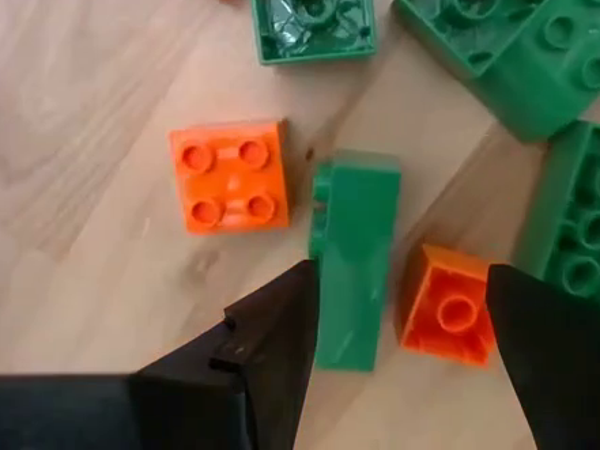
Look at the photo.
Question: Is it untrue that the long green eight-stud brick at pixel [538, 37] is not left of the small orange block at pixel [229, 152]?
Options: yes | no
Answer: no

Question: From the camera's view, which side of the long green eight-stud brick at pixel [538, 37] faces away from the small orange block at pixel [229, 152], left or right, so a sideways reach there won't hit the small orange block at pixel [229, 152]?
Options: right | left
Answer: right

